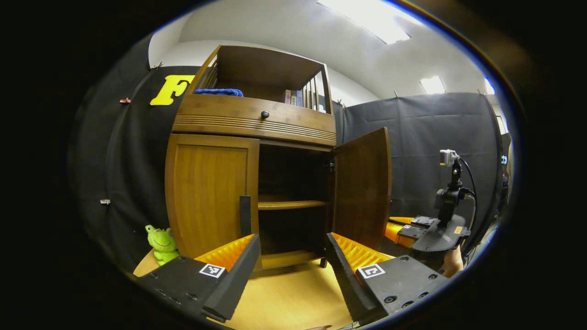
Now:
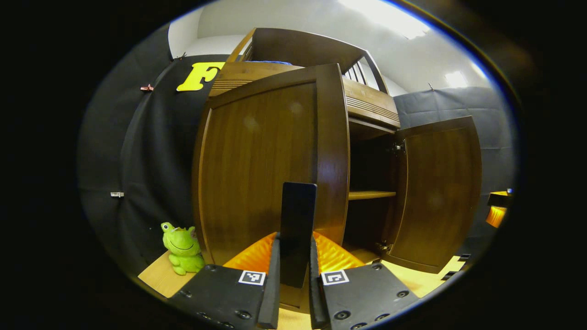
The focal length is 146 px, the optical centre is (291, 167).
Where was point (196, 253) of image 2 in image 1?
[174, 249]
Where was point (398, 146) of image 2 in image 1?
[331, 163]
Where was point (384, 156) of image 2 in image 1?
[323, 171]
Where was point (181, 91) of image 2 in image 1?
[154, 105]
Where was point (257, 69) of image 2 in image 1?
[209, 103]
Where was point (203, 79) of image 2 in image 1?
[174, 93]
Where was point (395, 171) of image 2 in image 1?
[328, 184]
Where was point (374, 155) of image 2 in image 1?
[315, 168]
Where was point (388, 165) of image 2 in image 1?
[323, 178]
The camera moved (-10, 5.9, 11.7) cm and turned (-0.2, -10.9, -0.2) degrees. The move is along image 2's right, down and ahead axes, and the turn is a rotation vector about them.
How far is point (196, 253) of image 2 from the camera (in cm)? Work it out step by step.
Match in image 1: (174, 249)
Lens distortion: too large to triangulate
Depth: about 31.9 cm
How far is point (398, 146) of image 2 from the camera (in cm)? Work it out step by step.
Match in image 1: (331, 163)
Lens distortion: too large to triangulate
Depth: about 38.3 cm
